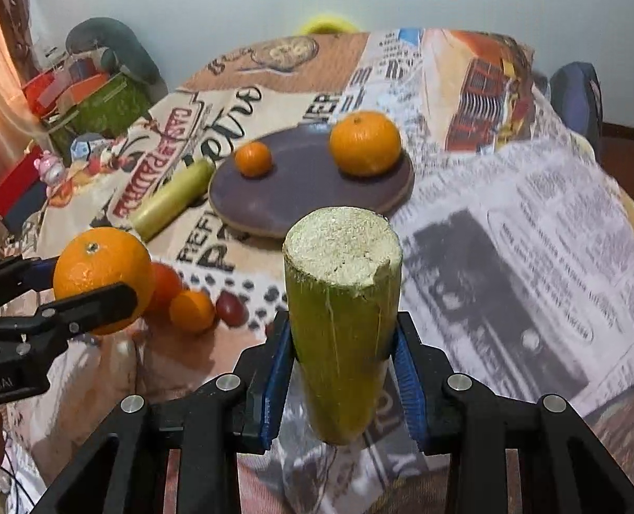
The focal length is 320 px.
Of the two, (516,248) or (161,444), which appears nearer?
(161,444)

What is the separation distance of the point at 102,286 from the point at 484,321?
0.220m

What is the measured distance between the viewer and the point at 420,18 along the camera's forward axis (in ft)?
3.184

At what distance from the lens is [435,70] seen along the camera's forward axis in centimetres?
38.2

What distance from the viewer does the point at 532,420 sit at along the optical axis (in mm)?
60

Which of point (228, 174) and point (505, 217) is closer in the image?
point (505, 217)

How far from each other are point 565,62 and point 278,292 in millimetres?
1547

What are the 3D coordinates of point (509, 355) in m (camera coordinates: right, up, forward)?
(0.117, -0.062, 0.167)

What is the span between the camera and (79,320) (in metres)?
0.111

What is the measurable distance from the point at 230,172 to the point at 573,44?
1.505 m

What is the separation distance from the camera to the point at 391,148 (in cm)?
27.1

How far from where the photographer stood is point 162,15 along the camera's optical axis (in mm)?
1076

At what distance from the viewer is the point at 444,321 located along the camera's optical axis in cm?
19.4

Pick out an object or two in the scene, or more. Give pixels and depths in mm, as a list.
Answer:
- dark red fruit (231,308): 217 mm
- printed cloth (531,222): 222 mm
- bigger orange (364,141): 267 mm
- dark round plate (296,189): 302 mm

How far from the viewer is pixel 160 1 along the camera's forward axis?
1.017 m

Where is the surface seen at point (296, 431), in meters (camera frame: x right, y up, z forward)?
(-0.013, -0.102, 0.168)

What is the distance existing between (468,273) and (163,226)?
0.291 meters
